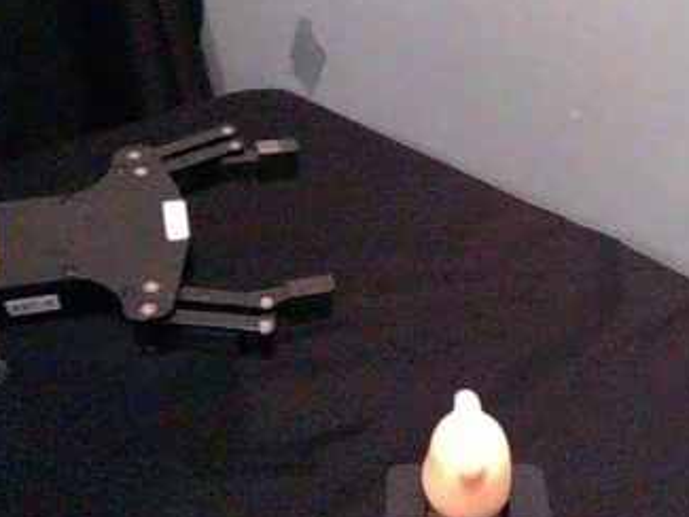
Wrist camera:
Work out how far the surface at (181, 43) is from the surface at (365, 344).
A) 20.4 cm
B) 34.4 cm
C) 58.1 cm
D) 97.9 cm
C) 58.1 cm

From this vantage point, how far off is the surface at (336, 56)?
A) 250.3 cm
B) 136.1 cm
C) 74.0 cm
C) 74.0 cm

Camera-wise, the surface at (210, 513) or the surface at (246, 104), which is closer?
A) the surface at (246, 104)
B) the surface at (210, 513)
B) the surface at (210, 513)

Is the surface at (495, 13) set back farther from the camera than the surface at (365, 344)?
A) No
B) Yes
B) Yes

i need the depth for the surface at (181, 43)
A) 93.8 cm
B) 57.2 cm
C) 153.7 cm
A) 93.8 cm

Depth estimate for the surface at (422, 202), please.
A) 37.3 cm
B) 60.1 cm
B) 60.1 cm

